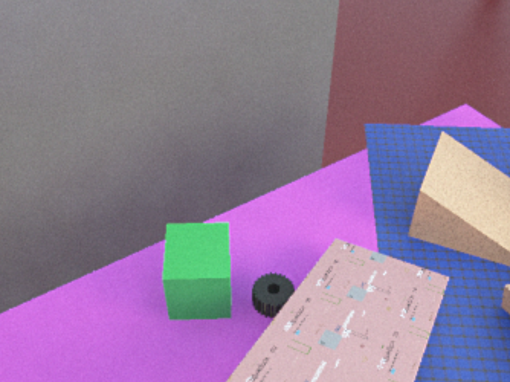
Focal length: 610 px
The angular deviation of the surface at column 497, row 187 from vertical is 65 degrees.
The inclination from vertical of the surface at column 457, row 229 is 0 degrees.
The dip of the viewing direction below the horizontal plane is 43 degrees.
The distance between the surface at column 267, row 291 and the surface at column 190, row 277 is 69 mm.
